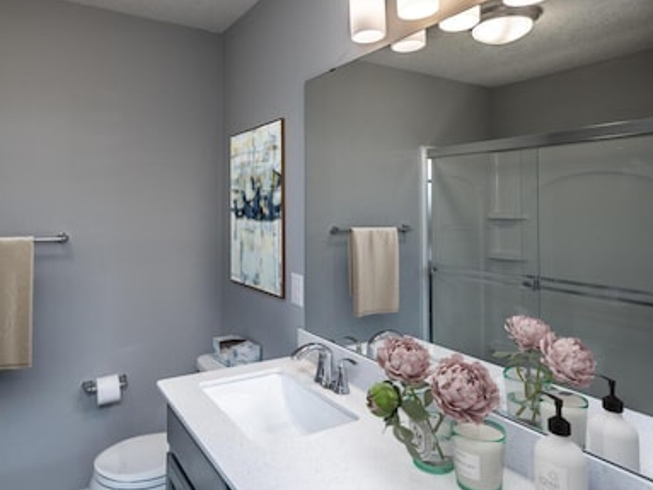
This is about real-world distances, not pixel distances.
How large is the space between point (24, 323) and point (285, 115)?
1.41m

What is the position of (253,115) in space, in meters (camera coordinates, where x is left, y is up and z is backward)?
(0.36, 0.61, -2.03)

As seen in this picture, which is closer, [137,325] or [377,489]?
[377,489]

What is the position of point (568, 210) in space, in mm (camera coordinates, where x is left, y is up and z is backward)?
(-490, 72, -987)

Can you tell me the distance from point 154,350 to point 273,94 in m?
1.39

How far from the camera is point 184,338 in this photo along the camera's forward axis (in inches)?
88.7

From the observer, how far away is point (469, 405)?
2.84 ft

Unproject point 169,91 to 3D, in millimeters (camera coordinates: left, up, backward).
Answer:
(828, 801, -2177)

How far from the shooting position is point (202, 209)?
7.53ft

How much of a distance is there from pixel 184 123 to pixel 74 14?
0.70 metres

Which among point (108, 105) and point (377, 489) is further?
point (108, 105)

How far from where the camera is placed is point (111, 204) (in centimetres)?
203

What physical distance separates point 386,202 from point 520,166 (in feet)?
1.41

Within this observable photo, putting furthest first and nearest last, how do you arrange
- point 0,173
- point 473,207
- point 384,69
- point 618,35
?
1. point 0,173
2. point 384,69
3. point 473,207
4. point 618,35

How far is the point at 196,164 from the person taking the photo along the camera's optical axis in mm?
2276

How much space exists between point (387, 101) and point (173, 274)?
4.68ft

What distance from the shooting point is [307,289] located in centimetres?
171

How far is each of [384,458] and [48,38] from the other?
218 cm

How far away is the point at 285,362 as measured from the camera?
1638 millimetres

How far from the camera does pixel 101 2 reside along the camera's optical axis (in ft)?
6.29

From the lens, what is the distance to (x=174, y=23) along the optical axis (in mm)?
2168

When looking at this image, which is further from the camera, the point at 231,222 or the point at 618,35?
the point at 231,222

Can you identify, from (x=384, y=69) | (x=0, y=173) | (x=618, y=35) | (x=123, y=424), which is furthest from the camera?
(x=123, y=424)
